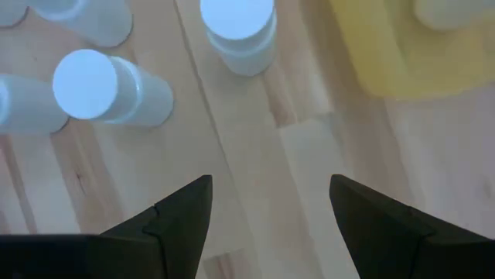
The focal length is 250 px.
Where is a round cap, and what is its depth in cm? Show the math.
Pixel: (236, 18)
Opposite edges: (203, 20), (268, 20)
Span in pixels = 268 − 203 = 65 px
True span ≈ 3.1 cm
Distance from the camera = focal length × true span ÷ span in pixels = 250 × 3.1 ÷ 65 = 11.9 cm
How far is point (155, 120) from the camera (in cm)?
17.8
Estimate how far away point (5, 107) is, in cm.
15.0
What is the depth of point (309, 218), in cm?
18.9
